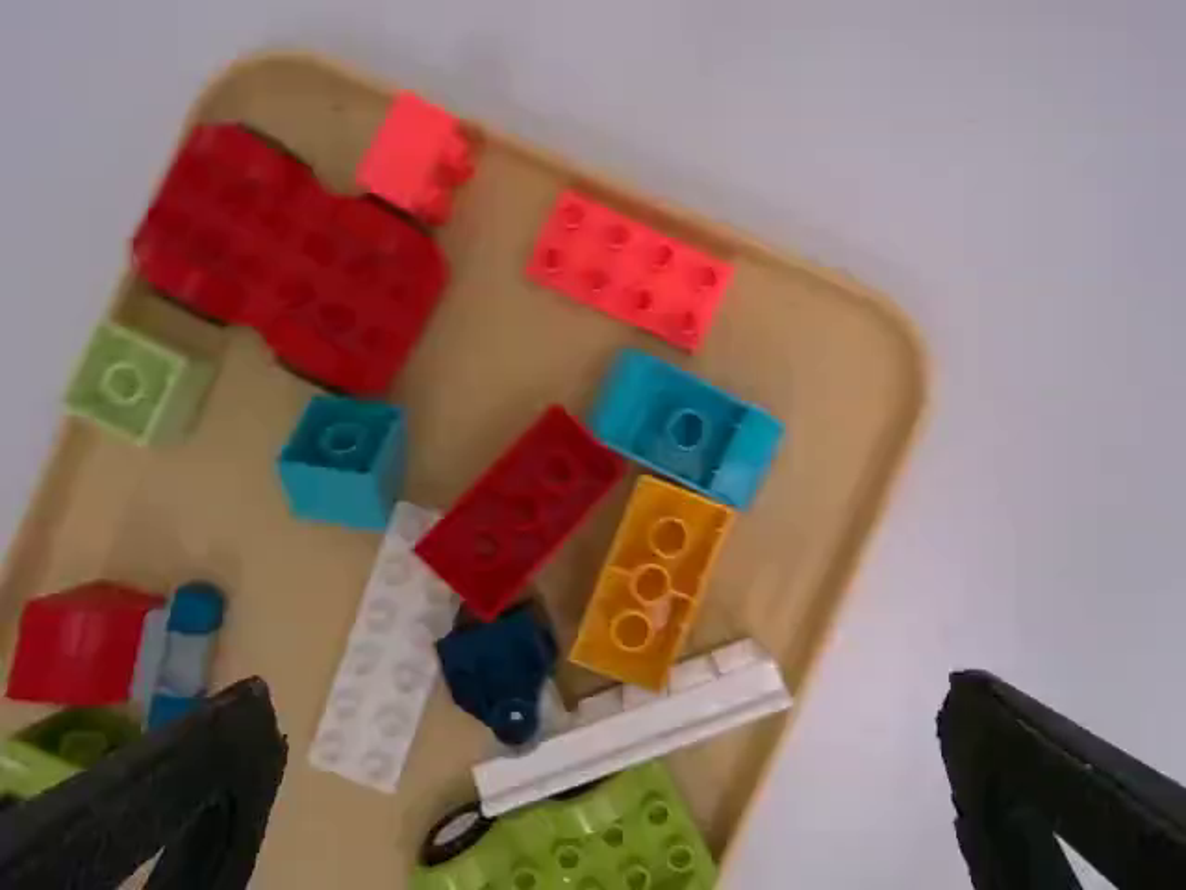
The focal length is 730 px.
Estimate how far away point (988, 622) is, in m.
0.255
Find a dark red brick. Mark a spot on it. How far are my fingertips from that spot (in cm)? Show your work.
Where the fingertips would meet: pixel (612, 714), depth: about 9.5 cm
Dark red brick: pixel (519, 512), depth: about 22.6 cm
Ahead = object depth - fingertip depth = 22.6 - 9.5 = 13.1 cm
Right of the fingertips: about -2.8 cm
Down from the fingertips: about -1.6 cm
Straight-line distance = sqrt(ahead^2 + right^2 + down^2) = sqrt(13.1^2 + (-2.8)^2 + (-1.6)^2) = 13.5 cm
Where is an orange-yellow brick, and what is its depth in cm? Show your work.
Location: (655, 579)
Edges: (615, 679), (686, 490)
Apparent span = sqrt((686 - 615)^2 + (679 - 490)^2) = 202 px
True span: about 6.4 cm
Distance from the camera = focal length * true span / apparent span = 730 * 6.4 / 202 = 23.1 cm
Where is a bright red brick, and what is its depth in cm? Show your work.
Location: (632, 267)
Edges: (540, 230), (714, 309)
Apparent span = sqrt((714 - 540)^2 + (309 - 230)^2) = 191 px
True span: about 6.5 cm
Distance from the camera = focal length * true span / apparent span = 730 * 6.5 / 191 = 24.8 cm
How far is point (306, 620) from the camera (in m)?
0.259
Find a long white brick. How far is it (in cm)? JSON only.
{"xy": [384, 655], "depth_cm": 24.6}
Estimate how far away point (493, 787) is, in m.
0.225
